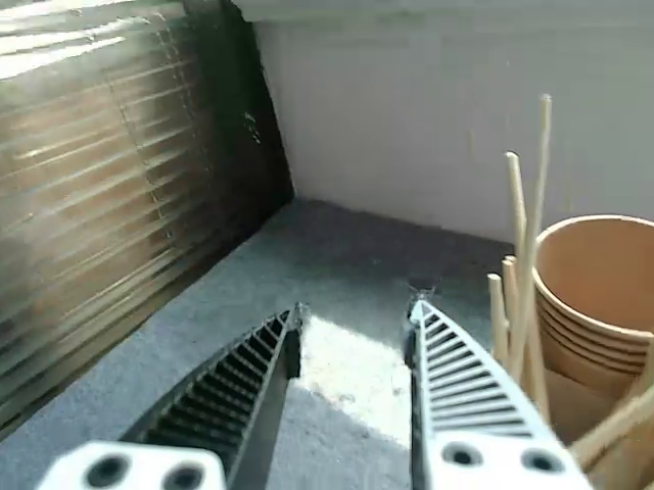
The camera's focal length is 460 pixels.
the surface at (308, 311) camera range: 18.8 in
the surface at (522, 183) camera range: 18.7 in
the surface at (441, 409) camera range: 3.5 in
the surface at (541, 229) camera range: 19.3 in
